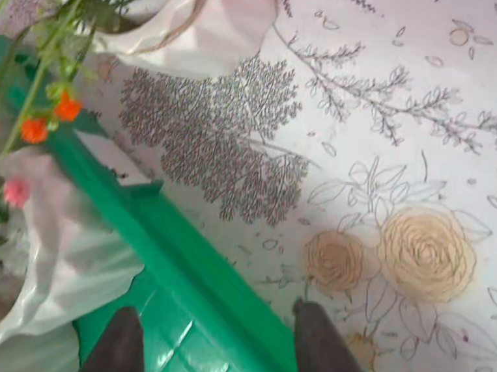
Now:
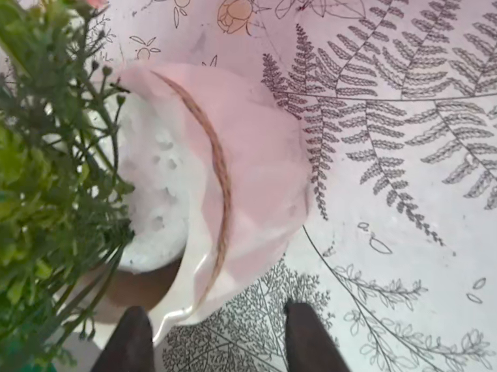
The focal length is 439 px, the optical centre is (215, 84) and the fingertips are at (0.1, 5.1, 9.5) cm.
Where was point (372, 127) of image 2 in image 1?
out of view
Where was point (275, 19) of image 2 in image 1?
out of view
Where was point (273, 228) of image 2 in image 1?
[249, 15]
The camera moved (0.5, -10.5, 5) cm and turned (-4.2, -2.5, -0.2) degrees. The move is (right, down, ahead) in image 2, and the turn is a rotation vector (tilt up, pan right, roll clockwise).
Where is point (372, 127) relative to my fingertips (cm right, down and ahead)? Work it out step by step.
Match in image 1: out of view, so can't triangulate
Estimated depth ≈ 17.6 cm
Right of the camera = (x - centre x) · depth / focal length = (372 - 215) · 17.6 / 439 = 6.3 cm
Down from the camera = (y - centre y) · depth / focal length = (127 - 84) · 17.6 / 439 = 1.7 cm
From the fingertips = (right, down, depth) - fingertips = (6.3, 1.7, 17.6) - (0.1, 5.1, 9.5) = (6.2, -3.4, 8.1) cm
Would closing now pinch that exact spot? no
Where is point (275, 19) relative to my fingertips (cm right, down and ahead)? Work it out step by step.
Match in image 1: out of view, so can't triangulate
Estimated depth ≈ 20.0 cm
Right of the camera ≈ 2.7 cm
Down from the camera ≈ -2.8 cm
From the fingertips = (right, down, depth) - fingertips = (2.7, -2.8, 20.0) - (0.1, 5.1, 9.5) = (2.6, -7.9, 10.5) cm
Would closing now pinch that exact spot? no
